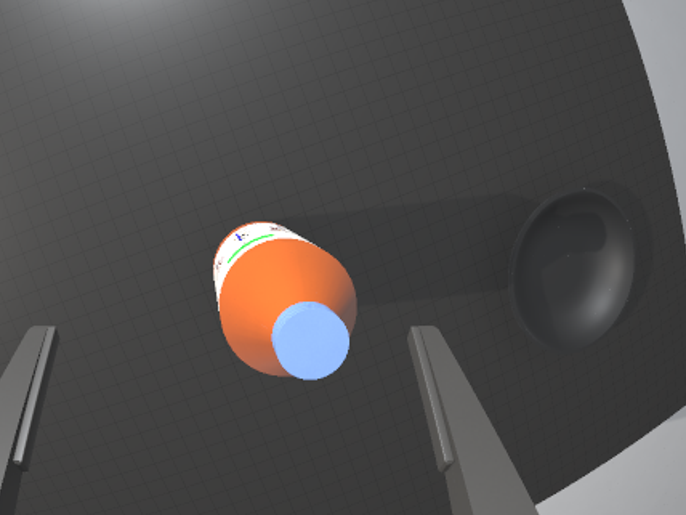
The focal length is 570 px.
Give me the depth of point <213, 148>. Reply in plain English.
15.3 inches or so.
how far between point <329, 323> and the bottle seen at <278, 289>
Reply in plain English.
Close to 1.4 inches.
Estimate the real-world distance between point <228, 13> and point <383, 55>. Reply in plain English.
roughly 4.8 inches
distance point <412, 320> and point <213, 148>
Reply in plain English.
Just about 8.0 inches.
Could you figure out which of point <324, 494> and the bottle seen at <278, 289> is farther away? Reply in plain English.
Point <324, 494>.
